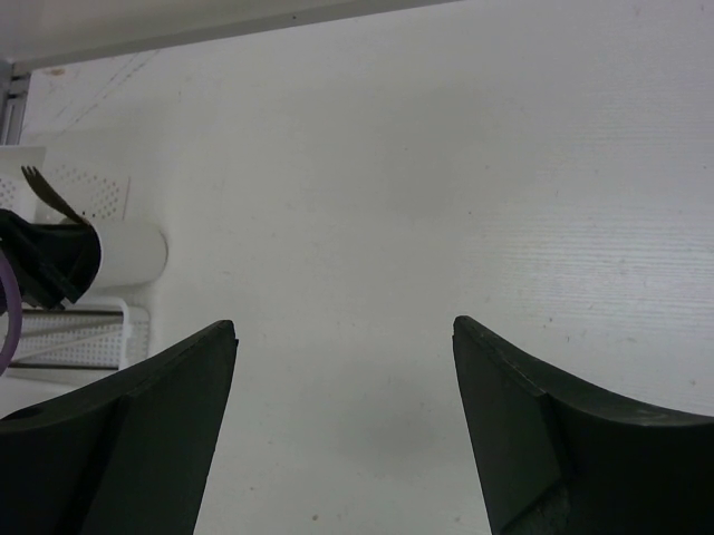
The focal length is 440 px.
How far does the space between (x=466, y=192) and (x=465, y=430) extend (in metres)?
0.200

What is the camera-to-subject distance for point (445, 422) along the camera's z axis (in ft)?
1.196

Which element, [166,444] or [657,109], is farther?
[657,109]

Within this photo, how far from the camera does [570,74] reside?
363mm

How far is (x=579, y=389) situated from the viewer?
3.30 inches

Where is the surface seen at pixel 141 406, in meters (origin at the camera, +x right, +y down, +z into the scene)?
(-0.042, 0.026, 0.085)

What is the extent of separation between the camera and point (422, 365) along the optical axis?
37.8cm

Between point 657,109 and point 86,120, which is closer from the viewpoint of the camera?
point 657,109

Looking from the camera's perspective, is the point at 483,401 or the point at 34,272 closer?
the point at 483,401

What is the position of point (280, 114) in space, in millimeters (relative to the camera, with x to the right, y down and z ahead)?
(-83, -165, 464)

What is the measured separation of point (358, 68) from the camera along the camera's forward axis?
1.434 feet

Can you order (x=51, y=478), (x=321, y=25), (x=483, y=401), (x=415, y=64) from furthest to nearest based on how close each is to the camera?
1. (x=321, y=25)
2. (x=415, y=64)
3. (x=483, y=401)
4. (x=51, y=478)

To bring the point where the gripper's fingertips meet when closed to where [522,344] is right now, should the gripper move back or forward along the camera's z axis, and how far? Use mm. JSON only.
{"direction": "forward", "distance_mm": 202}

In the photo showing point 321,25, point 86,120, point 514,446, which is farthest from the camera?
point 86,120

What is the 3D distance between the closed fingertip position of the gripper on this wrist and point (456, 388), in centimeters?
24.5

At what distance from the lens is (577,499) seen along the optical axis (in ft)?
0.214

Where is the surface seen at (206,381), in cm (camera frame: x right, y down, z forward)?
(-4.2, 3.0, 12.0)

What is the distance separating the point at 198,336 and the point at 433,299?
279mm

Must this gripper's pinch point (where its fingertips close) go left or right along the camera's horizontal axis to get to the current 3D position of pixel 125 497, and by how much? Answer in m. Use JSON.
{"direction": "left", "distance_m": 0.037}

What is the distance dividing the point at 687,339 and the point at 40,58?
85.3 cm

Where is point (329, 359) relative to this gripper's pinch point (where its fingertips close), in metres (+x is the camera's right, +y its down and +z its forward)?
(-0.022, 0.063, 0.260)

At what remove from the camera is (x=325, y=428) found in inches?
15.86

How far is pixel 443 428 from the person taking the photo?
14.36 inches

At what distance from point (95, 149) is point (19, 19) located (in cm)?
20.0

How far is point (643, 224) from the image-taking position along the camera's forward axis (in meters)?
0.330

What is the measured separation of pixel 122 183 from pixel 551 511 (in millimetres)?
569

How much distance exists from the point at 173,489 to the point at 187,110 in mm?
502
